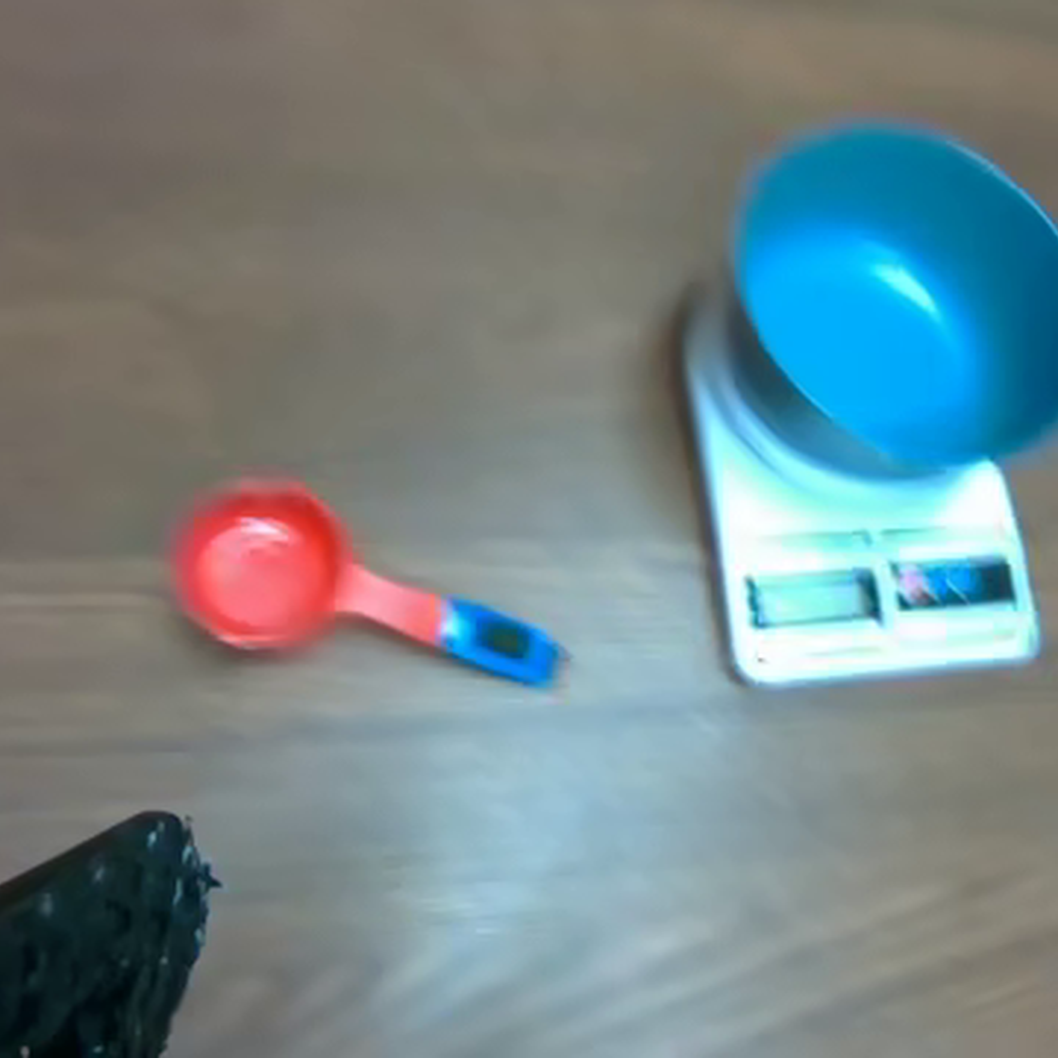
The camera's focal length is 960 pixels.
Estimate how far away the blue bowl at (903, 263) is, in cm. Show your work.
True size ≈ 15.8 cm
Edge pixels: (876, 124), (952, 466)
Size in pixels = √((952 − 876)² + (466 − 124)²) = 350 px
Depth = focal length × true size / size in pixels = 960 × 15.8 / 350 = 43.3 cm
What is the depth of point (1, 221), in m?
0.414
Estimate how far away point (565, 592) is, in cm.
42.0
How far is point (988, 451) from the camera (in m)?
0.420
